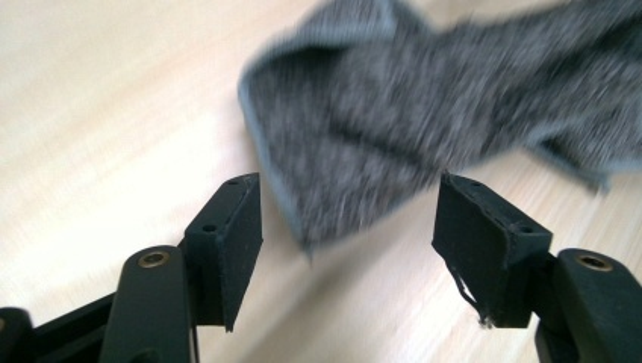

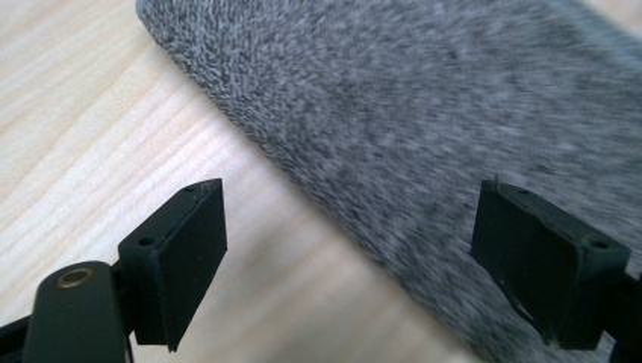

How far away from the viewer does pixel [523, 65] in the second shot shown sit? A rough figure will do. The camera is 12 centimeters from pixel [523, 65] in the second shot shown.
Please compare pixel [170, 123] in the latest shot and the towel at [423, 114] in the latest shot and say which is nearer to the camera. The towel at [423, 114] in the latest shot, it seems.
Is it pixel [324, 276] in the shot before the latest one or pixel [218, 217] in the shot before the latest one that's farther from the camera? It would be pixel [324, 276] in the shot before the latest one.
